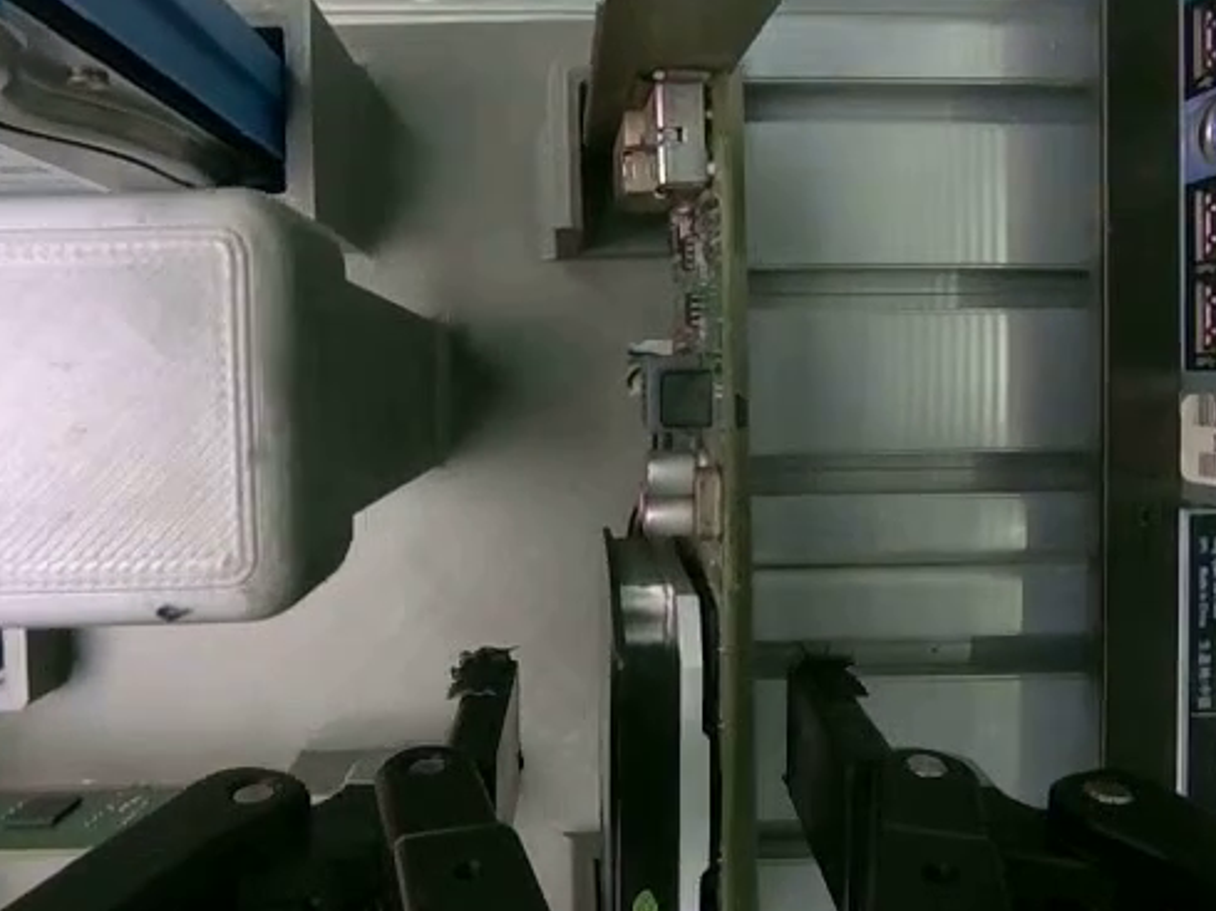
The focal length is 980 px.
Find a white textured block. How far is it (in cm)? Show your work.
Position in the image: (125, 395)
Edge pixels: (148, 196), (160, 618)
Size in pixels = √((160 - 148)² + (618 - 196)²) = 422 px
True size ≈ 2.7 cm
Distance from the camera = focal length × true size / size in pixels = 980 × 2.7 / 422 = 6.3 cm
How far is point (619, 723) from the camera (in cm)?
12.8
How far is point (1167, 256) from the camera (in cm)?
19.2
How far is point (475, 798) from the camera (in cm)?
9.8
